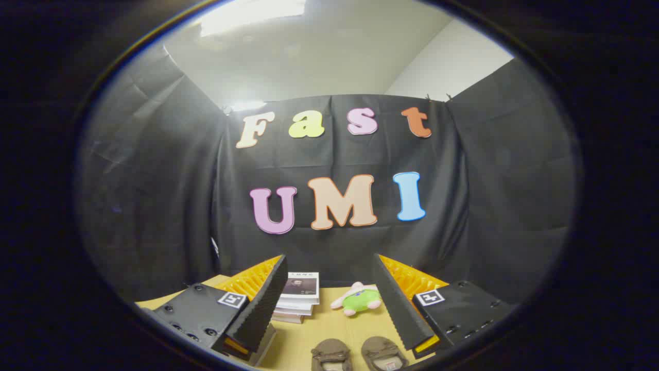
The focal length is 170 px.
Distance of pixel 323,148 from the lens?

40.8 in

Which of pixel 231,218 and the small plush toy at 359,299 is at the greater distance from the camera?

pixel 231,218

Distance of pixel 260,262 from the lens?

36.9 in

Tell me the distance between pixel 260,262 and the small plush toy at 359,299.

28.9 in

